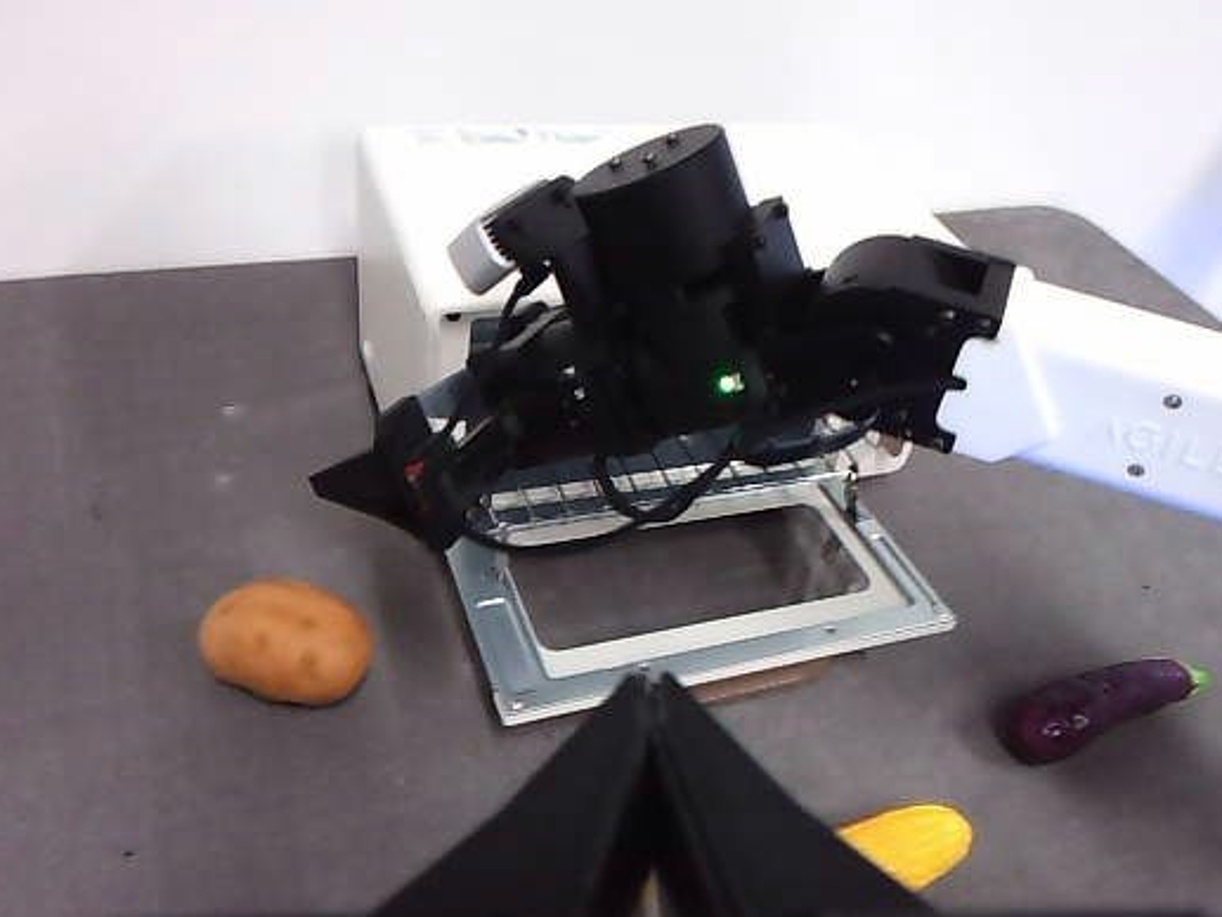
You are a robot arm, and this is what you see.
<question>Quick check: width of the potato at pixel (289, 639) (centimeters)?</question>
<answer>approx. 9.0 cm</answer>
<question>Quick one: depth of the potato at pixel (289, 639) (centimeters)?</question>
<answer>approx. 56.9 cm</answer>
